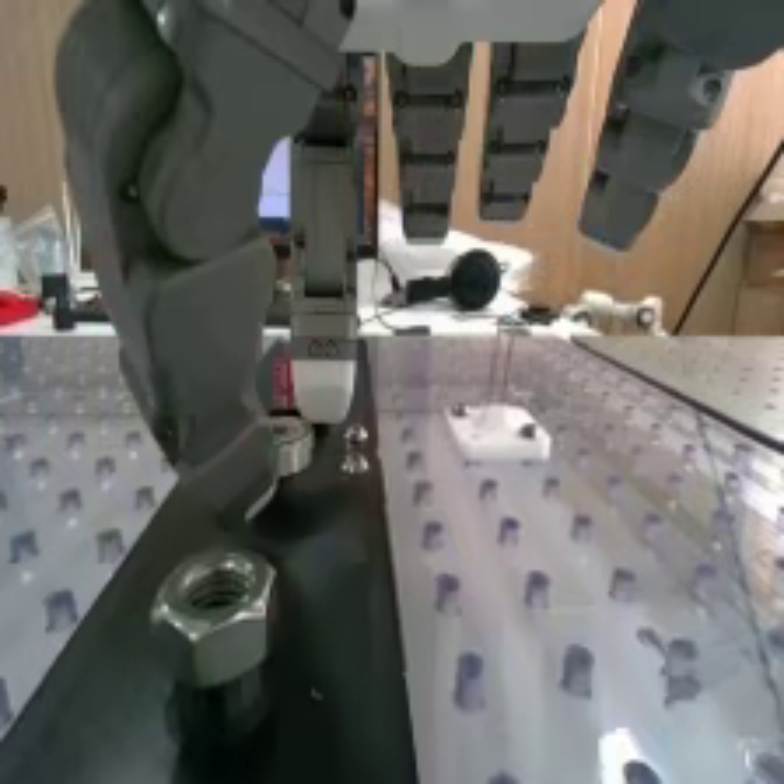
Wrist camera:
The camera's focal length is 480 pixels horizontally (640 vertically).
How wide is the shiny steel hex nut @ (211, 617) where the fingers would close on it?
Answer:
1.8 centimetres wide.
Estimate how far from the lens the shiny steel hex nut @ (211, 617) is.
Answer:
Roughly 7.4 centimetres.
